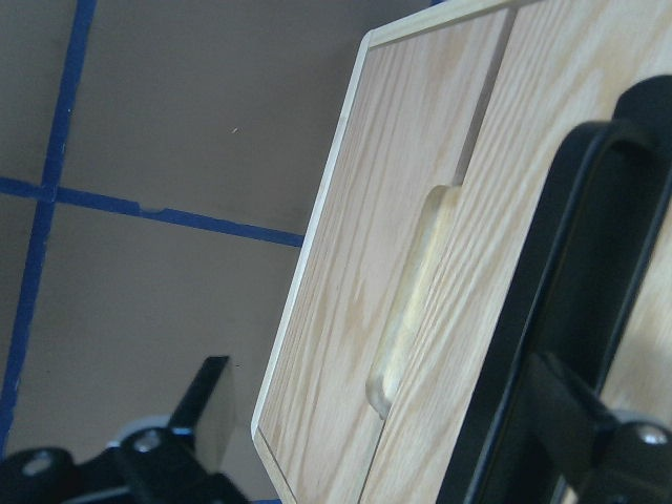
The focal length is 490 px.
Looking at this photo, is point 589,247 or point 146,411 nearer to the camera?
point 589,247

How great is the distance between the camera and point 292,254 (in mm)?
391

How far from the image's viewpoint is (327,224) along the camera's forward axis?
0.36 meters

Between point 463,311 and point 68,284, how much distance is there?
0.857ft

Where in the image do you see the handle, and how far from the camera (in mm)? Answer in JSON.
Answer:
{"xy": [588, 264], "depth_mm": 153}

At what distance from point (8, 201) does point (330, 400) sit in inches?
9.25

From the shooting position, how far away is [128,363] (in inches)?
14.03

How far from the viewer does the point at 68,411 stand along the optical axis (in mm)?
346

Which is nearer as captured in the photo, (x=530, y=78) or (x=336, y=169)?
(x=530, y=78)

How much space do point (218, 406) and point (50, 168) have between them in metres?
0.25

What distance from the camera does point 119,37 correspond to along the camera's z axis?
308mm

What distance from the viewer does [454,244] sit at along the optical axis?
236mm

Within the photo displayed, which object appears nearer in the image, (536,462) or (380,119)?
(536,462)

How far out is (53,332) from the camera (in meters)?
0.33

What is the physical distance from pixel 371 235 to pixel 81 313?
0.21 m

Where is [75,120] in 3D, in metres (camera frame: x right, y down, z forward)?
(-0.170, -0.082, 0.309)

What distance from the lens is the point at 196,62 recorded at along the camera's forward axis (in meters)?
0.33

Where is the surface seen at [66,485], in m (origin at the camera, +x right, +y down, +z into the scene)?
(-0.052, 0.044, 0.091)
